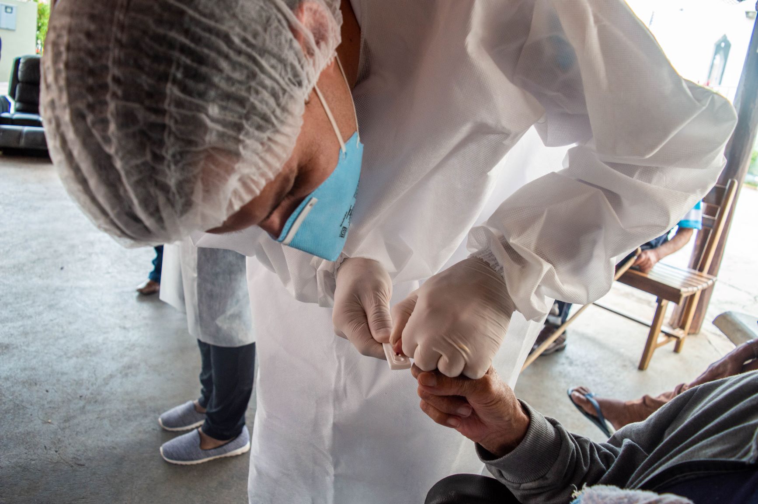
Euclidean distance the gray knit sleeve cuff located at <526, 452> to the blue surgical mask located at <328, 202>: 36.8 cm
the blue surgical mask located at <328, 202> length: 21.2 cm
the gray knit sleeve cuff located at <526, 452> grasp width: 9.0 cm
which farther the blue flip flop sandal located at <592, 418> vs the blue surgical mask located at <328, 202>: the blue flip flop sandal
